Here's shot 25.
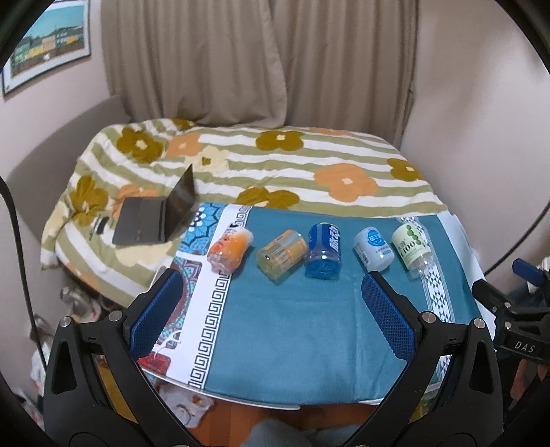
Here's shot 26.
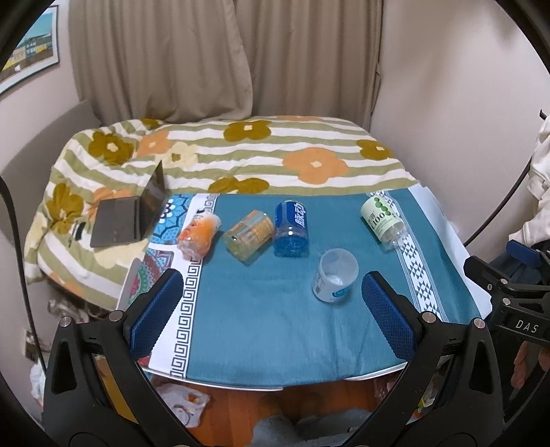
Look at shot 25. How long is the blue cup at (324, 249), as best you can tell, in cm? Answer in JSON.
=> {"estimate_cm": 10.6}
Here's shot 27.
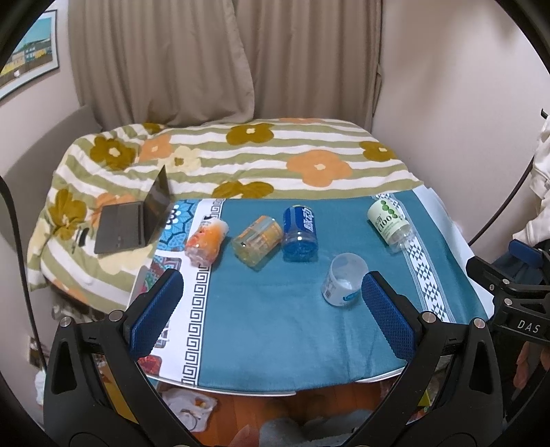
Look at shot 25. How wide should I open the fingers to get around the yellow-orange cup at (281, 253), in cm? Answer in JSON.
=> {"estimate_cm": 6.0}
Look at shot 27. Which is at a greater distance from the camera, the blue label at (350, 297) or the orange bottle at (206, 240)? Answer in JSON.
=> {"estimate": "orange bottle"}
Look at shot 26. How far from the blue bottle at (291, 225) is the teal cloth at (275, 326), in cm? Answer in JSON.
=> {"estimate_cm": 17.0}
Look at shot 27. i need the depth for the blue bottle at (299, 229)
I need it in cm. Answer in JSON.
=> {"estimate_cm": 36.0}
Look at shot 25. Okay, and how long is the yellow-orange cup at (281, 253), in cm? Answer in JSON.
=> {"estimate_cm": 9.6}
